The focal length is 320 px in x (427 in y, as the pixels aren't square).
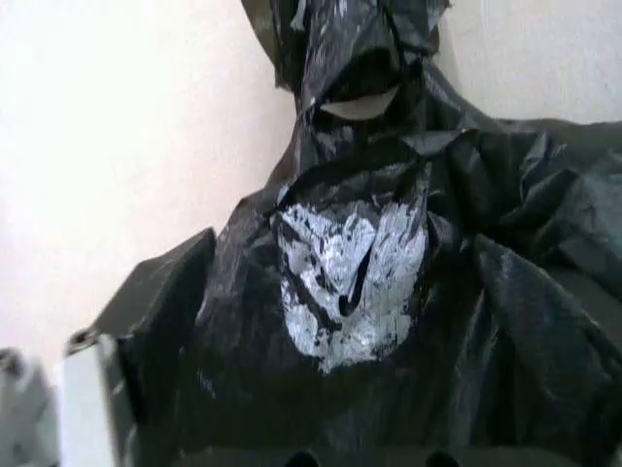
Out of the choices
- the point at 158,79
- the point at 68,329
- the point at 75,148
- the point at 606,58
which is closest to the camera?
the point at 606,58

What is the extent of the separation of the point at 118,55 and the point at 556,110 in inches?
9.43

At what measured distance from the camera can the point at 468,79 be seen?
13.1cm

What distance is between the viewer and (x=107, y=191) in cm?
23.2

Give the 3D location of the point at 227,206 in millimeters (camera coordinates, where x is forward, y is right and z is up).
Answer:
(190, -48, 13)

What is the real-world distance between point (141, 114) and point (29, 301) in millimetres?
231

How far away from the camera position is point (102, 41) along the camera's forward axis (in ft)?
0.67

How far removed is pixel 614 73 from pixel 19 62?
365 millimetres

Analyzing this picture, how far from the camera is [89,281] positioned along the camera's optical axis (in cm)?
26.4

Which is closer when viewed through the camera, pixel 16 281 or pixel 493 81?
pixel 493 81

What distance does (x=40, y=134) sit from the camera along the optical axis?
252 mm

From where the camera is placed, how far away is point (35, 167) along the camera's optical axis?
0.26 metres

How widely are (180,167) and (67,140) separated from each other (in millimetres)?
114

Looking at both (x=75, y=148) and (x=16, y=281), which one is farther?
(x=16, y=281)

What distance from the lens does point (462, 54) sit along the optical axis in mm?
130

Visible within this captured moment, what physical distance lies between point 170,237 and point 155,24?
0.326 feet

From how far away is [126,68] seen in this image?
201 millimetres

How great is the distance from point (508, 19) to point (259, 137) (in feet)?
0.39

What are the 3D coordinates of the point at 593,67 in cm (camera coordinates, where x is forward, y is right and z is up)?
(11.2, 10.3, 4.5)

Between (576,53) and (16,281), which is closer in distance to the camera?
(576,53)

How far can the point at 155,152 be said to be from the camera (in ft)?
0.67

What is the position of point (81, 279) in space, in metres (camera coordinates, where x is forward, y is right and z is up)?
(0.269, -0.195, -0.029)

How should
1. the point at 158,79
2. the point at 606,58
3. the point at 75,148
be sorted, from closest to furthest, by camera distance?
the point at 606,58 → the point at 158,79 → the point at 75,148
